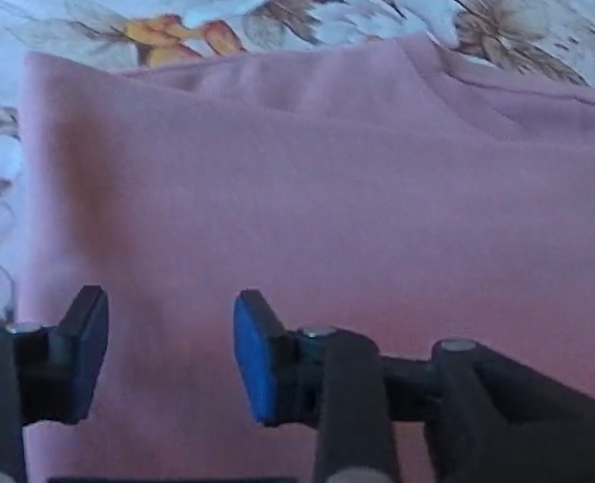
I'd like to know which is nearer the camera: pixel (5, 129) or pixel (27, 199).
pixel (27, 199)
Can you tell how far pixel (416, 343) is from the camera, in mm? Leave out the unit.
205
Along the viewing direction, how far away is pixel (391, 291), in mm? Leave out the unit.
218
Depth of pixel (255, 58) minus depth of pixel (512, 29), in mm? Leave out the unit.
-90
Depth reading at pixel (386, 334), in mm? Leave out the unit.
205
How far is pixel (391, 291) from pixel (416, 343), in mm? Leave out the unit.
22
